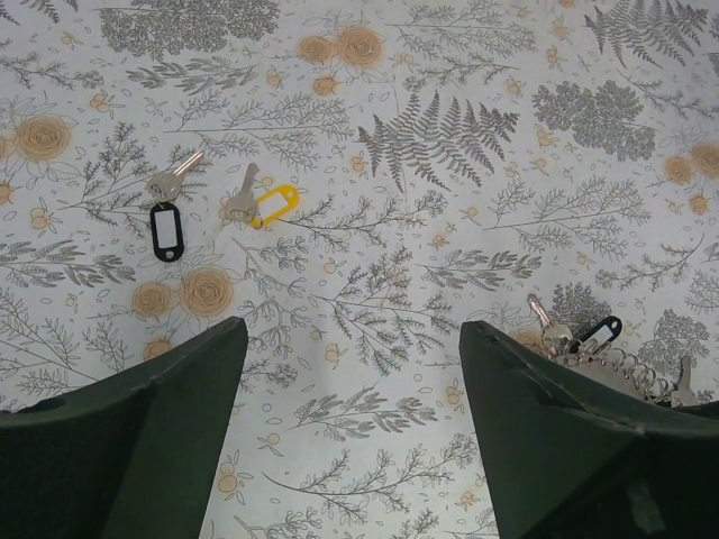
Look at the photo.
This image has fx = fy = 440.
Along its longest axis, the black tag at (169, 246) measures 1.8 inches.
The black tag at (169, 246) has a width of 0.9 inches.
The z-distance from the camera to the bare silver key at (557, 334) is 14.3 inches.
